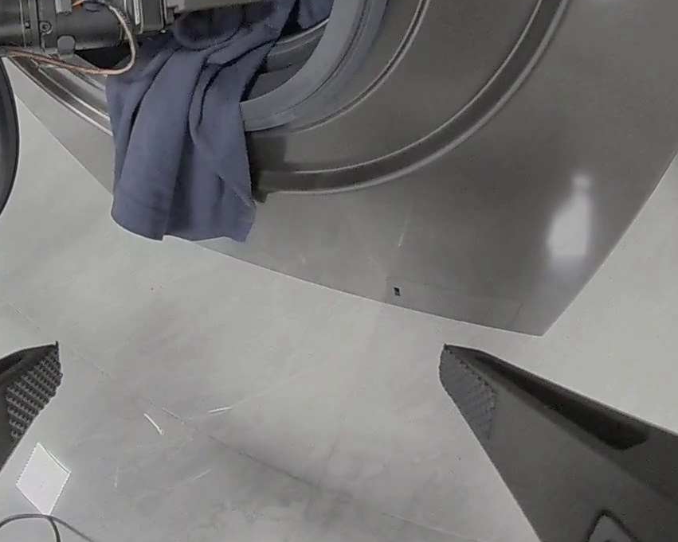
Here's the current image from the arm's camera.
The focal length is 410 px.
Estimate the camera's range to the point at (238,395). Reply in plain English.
From the lens, the point at (238,395) is about 51.0 centimetres away.

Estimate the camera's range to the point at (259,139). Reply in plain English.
From the lens, the point at (259,139) is about 28.0 centimetres away.

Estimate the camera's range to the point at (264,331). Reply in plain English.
From the lens, the point at (264,331) is about 53.9 centimetres away.

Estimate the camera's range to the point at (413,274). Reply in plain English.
From the lens, the point at (413,274) is about 40.1 centimetres away.

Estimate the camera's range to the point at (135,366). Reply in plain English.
From the lens, the point at (135,366) is about 54.6 centimetres away.

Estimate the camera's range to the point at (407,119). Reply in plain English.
From the lens, the point at (407,119) is about 21.3 centimetres away.

